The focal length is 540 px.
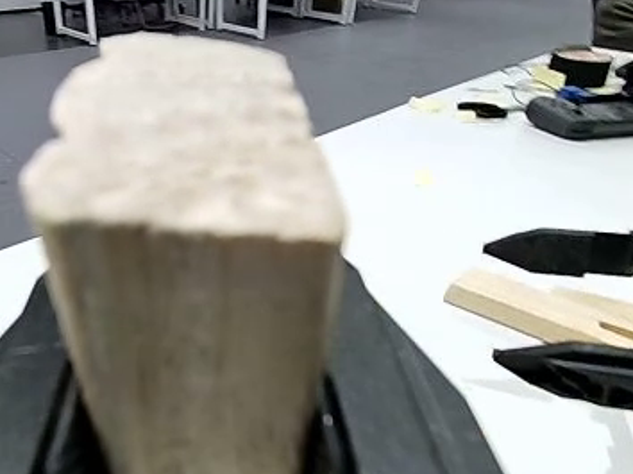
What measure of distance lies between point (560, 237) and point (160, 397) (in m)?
0.346

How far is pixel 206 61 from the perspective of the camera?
71 millimetres

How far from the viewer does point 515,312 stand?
44.5cm

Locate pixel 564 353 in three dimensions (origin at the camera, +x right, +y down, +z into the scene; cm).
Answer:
(12.5, 5.9, 30.1)

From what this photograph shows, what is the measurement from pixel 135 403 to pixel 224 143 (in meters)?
0.030

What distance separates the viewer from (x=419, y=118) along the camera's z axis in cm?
96.3

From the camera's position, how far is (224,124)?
0.060 meters

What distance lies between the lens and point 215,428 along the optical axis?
0.060m

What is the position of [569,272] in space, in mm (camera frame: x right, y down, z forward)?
(154, 22, 363)

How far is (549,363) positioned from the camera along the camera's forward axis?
0.993 ft

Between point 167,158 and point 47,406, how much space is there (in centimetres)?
3.0

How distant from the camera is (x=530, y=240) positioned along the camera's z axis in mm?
365

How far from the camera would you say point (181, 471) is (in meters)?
0.063

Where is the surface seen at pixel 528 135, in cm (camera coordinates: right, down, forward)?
(32.8, -16.1, 91.0)

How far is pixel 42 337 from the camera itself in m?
0.061
